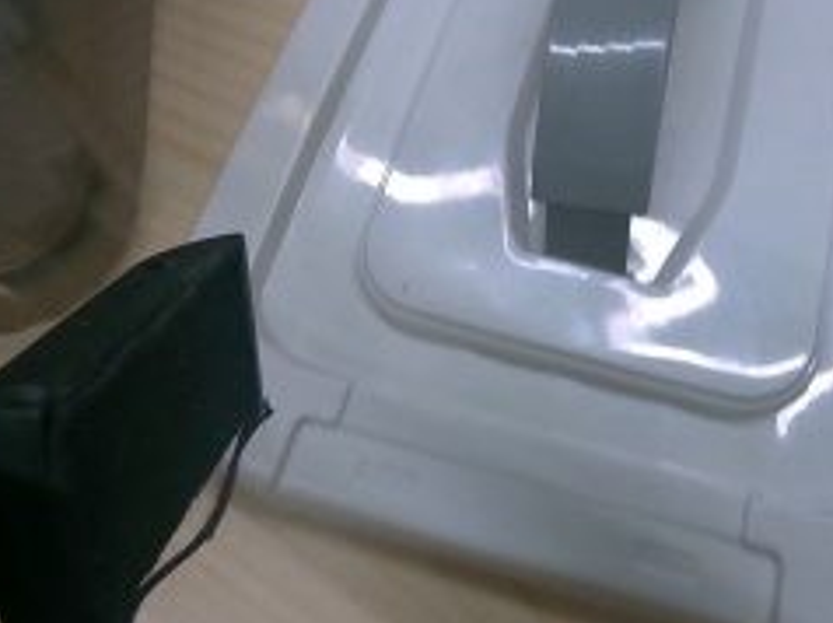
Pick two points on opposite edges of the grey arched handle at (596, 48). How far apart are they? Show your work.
True size: about 2.3 cm
Endpoints: (552, 39), (668, 65)
Size in pixels = sqrt((668 - 552)^2 + (65 - 39)^2) = 119 px
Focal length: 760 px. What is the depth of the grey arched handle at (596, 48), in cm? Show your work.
Distance from the camera = focal length * true size / size in pixels = 760 * 2.3 / 119 = 14.7 cm
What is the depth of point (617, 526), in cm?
14.0
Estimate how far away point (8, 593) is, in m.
0.06
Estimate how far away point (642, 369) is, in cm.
15.2
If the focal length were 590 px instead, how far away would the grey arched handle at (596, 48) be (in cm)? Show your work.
Distance from the camera = focal length * true size / size in pixels = 590 * 2.3 / 119 = 11.4 cm
